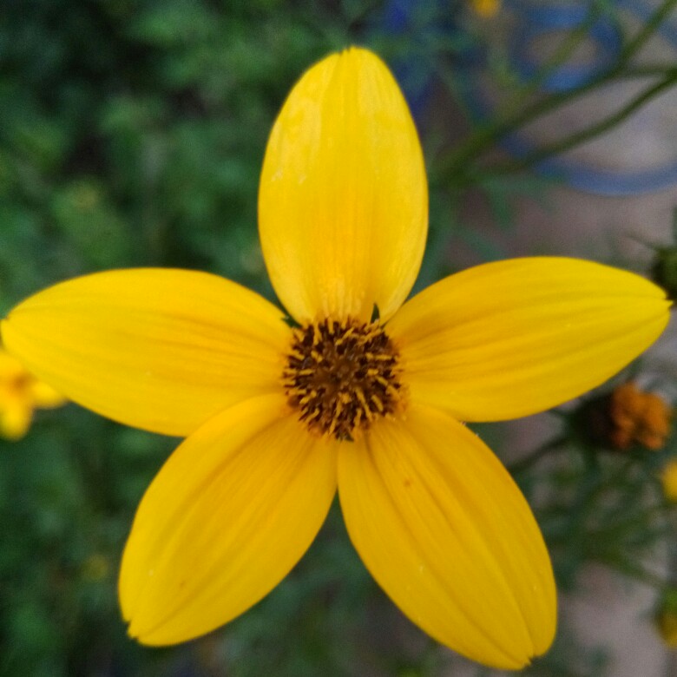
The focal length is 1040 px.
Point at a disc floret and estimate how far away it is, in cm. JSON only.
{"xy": [342, 376], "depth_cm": 8.3}
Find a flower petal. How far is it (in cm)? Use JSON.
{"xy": [523, 335], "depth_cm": 7.8}
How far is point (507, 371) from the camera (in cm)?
7.8
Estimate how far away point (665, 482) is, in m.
0.111
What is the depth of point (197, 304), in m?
0.079
